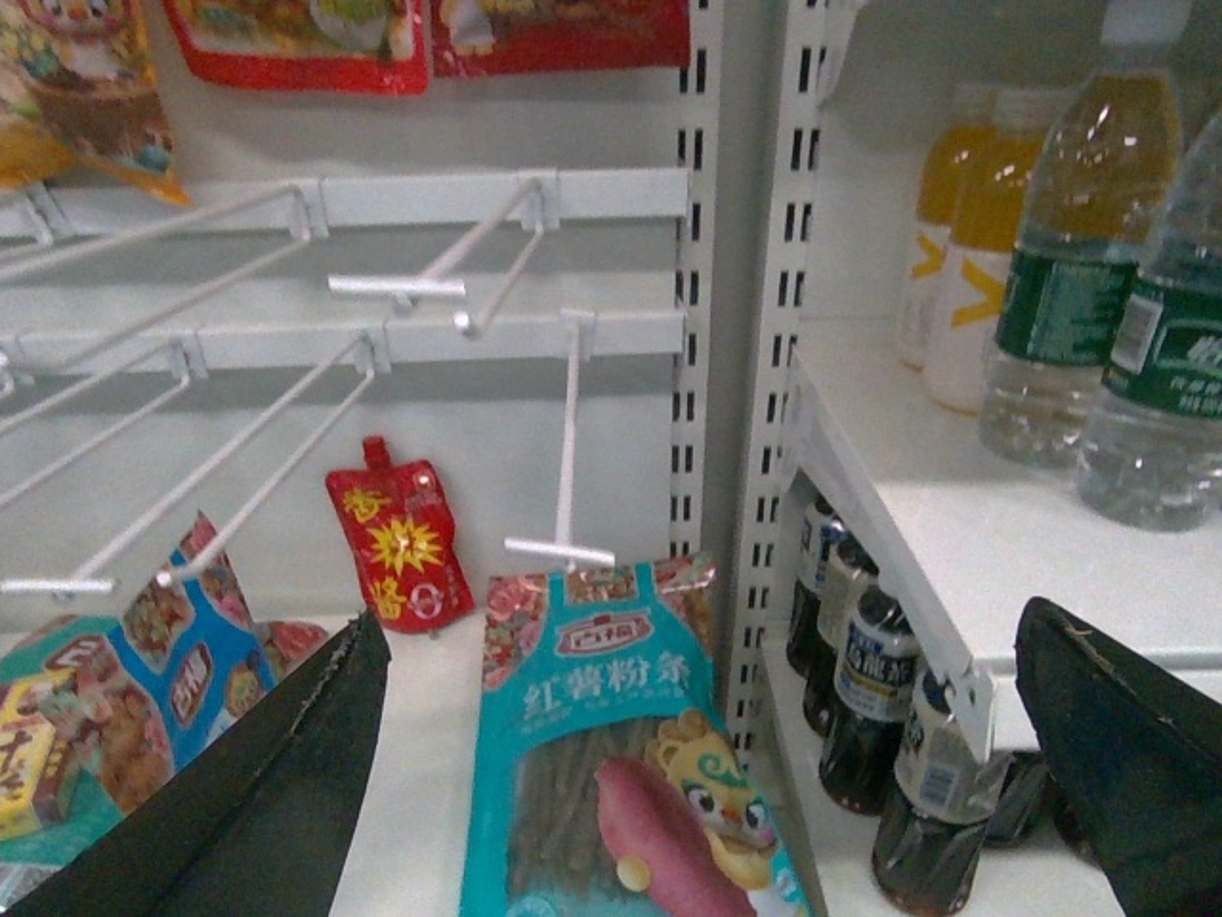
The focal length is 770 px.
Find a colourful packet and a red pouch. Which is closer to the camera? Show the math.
Colourful packet: at (340, 46), depth ≈ 44.1 cm
Red pouch: at (392, 507), depth ≈ 63.5 cm
Depths: 44.1 < 63.5
Closer: colourful packet
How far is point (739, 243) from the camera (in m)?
0.582
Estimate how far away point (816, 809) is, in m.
0.578
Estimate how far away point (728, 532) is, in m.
0.716
